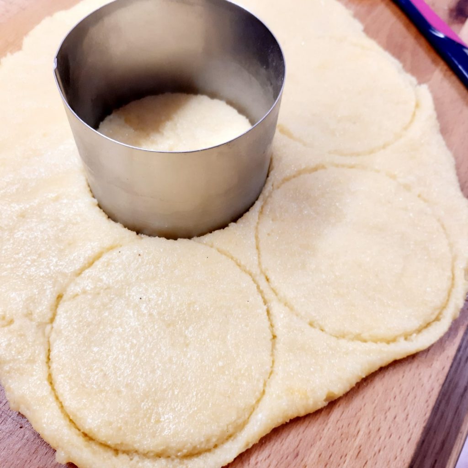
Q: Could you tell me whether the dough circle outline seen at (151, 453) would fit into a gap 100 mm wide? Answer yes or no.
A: yes
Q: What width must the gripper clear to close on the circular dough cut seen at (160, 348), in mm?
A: 80
